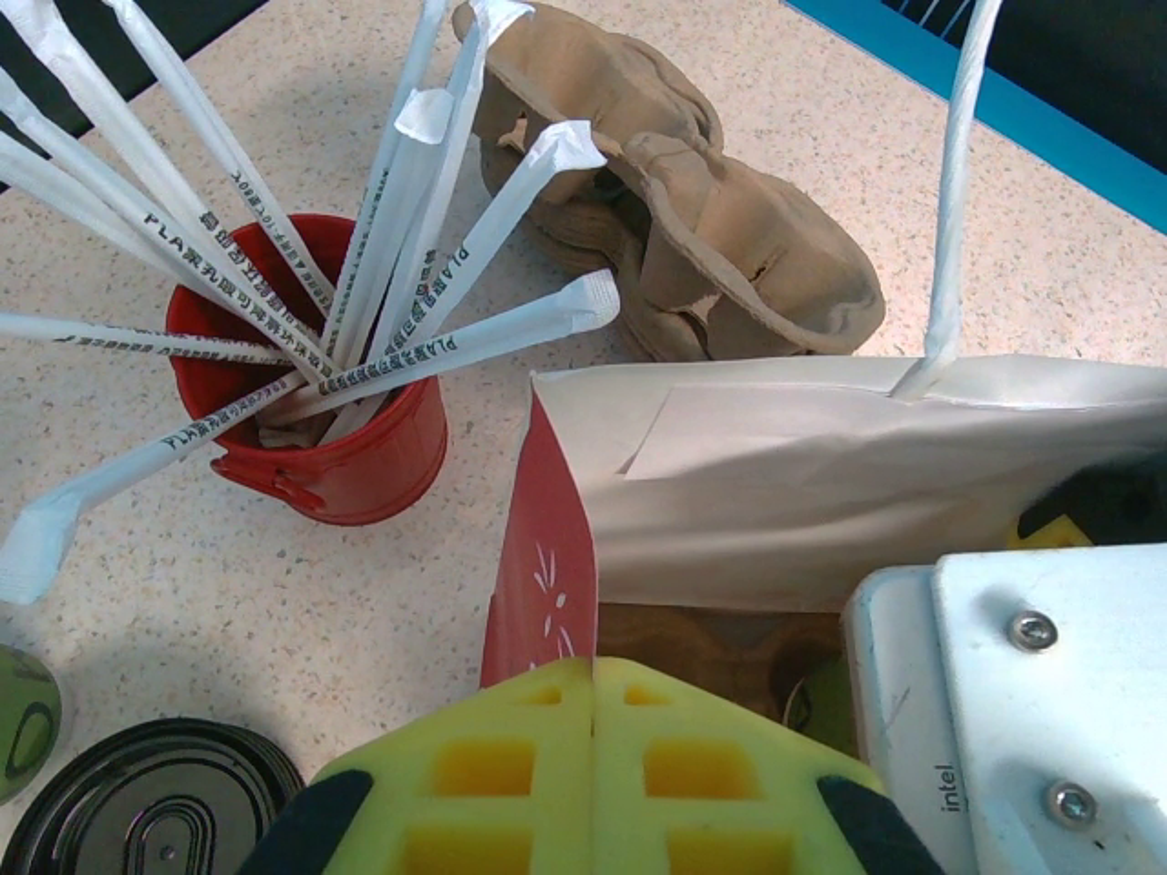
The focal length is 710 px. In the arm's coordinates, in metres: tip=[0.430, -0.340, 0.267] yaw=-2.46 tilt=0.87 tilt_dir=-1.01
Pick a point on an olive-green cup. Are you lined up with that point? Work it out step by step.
Olive-green cup: at (30, 693)
Going straight down, the gripper lands at: (518, 719)
Error right in the image ≈ -0.190 m
Error up in the image ≈ 0.006 m
Image right, in the arm's axes = (cos(yaw), sin(yaw)) = (cos(-2.46), sin(-2.46)) = (-0.777, -0.630)
Image up, in the arm's axes = (-sin(yaw), cos(yaw)) = (0.630, -0.777)
Move = error right · image right + error up · image up = -0.190 · (-0.777, -0.630) + 0.006 · (0.630, -0.777) = (0.151, 0.115) m
New position = tip + move = (0.430, -0.340) + (0.151, 0.115) = (0.581, -0.225) m
Length of the move = √(0.151² + 0.115²) = 0.190 m
Lined up (within 0.02 m)? 0.190 ≥ 0.02, so no
